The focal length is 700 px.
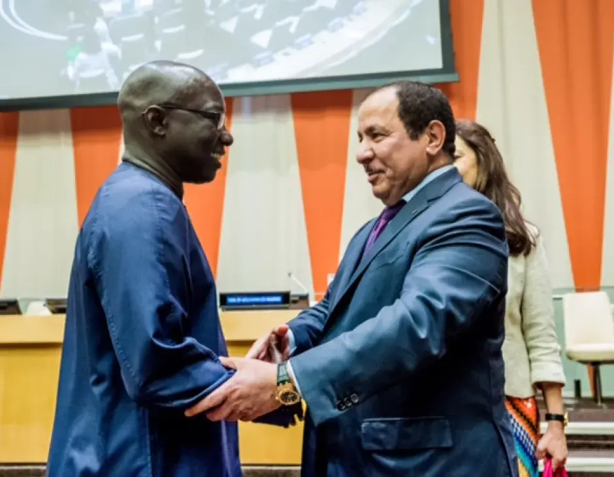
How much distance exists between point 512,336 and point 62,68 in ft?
14.0

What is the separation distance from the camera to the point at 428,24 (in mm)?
4633

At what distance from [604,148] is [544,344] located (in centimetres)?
326

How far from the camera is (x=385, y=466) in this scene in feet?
3.85

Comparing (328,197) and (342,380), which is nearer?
(342,380)

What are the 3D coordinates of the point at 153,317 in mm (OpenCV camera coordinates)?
(-237, 123, 1076)

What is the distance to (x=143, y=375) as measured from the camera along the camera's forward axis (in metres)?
1.08

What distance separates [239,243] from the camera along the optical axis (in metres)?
5.00

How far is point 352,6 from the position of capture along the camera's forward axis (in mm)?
4742

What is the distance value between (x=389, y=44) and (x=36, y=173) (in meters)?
2.84

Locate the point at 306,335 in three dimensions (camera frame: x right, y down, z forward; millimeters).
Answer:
(-2, 218, 1563)

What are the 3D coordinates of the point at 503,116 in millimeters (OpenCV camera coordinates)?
(1352, -836, 4773)

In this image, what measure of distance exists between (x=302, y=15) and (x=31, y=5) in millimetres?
2044

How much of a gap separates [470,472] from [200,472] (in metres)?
0.45

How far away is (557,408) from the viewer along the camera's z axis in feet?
5.83

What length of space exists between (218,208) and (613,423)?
296cm

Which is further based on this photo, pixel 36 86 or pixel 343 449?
pixel 36 86

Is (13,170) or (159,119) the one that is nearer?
(159,119)

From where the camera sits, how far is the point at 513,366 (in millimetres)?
1783

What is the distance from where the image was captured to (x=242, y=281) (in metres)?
4.98

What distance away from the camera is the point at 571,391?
397cm
